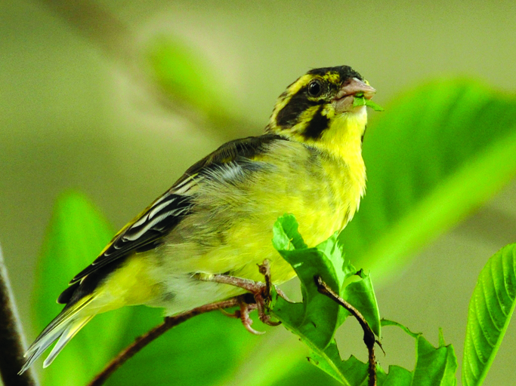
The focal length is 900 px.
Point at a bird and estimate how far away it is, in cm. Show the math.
Location: (232, 210)
Opposite edges: (20, 370), (374, 93)
Apparent size = sqrt((374 - 20)^2 + (370 - 93)^2) = 449 px
Real size: about 12.2 cm
Depth = focal length * real size / apparent size = 900 * 12.2 / 449 = 24.5 cm
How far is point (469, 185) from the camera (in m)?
0.24
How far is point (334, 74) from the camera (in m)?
0.26
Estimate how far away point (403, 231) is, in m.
0.24
